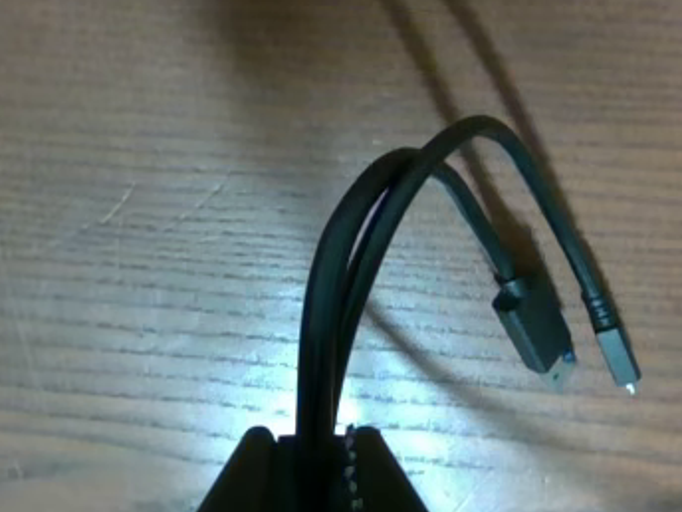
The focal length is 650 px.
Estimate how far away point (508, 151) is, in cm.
16.5
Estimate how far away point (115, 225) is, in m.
0.172
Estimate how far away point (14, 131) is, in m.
0.165
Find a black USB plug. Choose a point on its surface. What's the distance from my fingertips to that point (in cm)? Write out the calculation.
Where the fingertips would meet: pixel (307, 465), depth ~ 9.5 cm
Black USB plug: pixel (528, 304), depth ~ 17.5 cm
Ahead = object depth - fingertip depth = 17.5 - 9.5 = 8.0 cm
Right of the fingertips ~ 5.9 cm
Down from the fingertips ~ -1.5 cm
Distance = sqrt(ahead**2 + right**2 + down**2) = sqrt(8.0**2 + 5.9**2 + (-1.5)**2) = 10.1 cm
